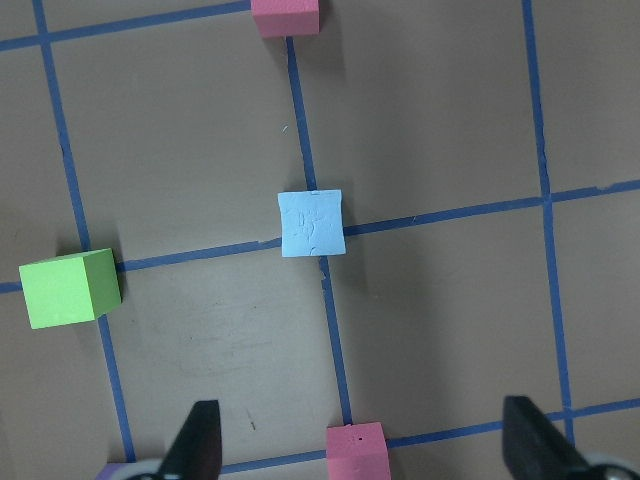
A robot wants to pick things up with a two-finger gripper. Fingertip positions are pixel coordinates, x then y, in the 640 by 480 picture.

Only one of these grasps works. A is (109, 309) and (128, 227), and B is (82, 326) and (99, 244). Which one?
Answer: B

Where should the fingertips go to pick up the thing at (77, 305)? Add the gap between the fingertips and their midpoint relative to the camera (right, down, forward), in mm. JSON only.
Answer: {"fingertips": [[71, 325], [80, 246]], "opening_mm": 80, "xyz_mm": [-240, 43, 451]}

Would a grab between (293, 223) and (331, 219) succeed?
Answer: No

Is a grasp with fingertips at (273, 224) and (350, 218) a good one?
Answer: Yes

